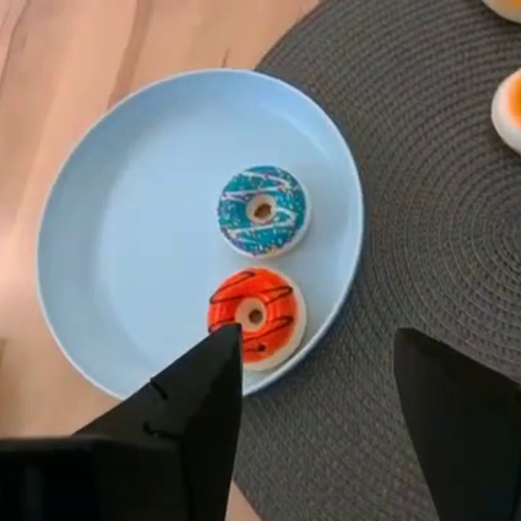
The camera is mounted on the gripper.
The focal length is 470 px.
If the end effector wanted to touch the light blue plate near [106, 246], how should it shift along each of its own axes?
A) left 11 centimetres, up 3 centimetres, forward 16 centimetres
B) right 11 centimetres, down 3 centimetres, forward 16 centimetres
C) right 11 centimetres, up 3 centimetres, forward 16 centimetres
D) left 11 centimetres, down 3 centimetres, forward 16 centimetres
D

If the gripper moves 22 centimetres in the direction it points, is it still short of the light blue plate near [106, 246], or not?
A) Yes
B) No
B

